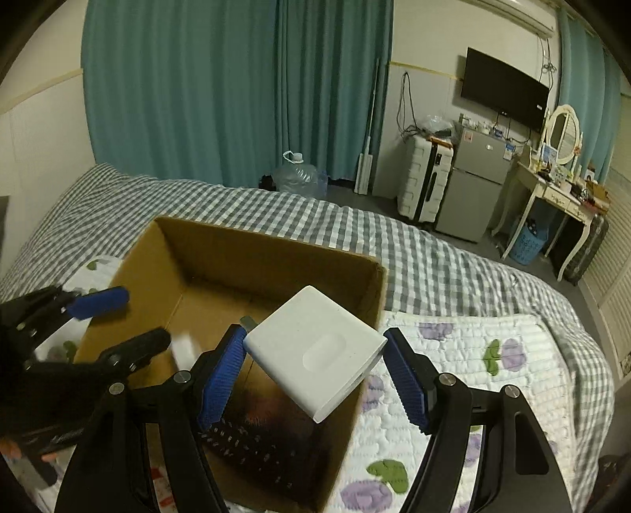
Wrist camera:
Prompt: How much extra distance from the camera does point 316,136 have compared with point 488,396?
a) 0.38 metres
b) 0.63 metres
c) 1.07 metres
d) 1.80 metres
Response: d) 1.80 metres

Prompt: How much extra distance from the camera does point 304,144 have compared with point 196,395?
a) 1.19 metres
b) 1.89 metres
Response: b) 1.89 metres

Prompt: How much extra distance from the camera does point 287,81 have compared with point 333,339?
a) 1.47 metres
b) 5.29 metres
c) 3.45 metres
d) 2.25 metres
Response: a) 1.47 metres

